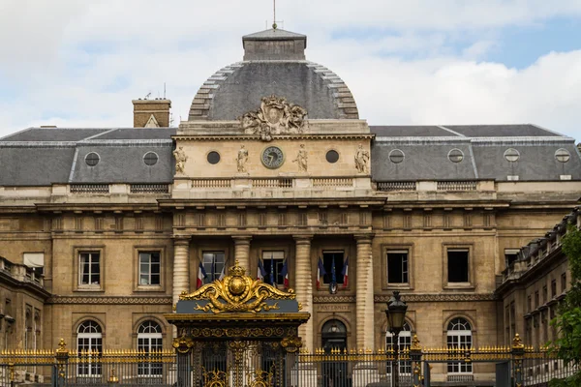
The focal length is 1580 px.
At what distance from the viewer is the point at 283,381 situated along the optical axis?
44.8 metres

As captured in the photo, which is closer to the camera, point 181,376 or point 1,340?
point 181,376

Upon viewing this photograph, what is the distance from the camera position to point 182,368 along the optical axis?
44.6m

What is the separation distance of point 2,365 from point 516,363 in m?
15.1

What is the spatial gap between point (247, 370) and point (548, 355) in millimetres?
8960

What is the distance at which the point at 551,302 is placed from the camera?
7162cm

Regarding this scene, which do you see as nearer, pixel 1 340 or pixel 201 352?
pixel 201 352

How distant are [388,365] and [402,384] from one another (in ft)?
43.5

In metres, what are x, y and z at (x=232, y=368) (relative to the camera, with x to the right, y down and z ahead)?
(-1.63, 4.95, 44.81)

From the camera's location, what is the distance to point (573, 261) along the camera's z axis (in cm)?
4475

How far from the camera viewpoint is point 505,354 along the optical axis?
48.2 m

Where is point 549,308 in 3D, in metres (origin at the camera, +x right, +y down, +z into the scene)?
(11.99, 5.31, 73.19)

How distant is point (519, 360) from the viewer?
4672 cm

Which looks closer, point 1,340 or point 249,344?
point 249,344

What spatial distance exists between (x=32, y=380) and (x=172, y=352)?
3231 centimetres

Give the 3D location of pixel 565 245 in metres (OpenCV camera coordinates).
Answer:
(7.93, 1.50, 45.69)

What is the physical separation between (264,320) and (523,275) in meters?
37.1

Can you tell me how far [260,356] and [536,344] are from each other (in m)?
34.8

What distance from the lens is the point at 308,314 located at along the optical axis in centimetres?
4400

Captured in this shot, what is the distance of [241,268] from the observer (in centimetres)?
4584

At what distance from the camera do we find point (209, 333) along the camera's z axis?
146 ft
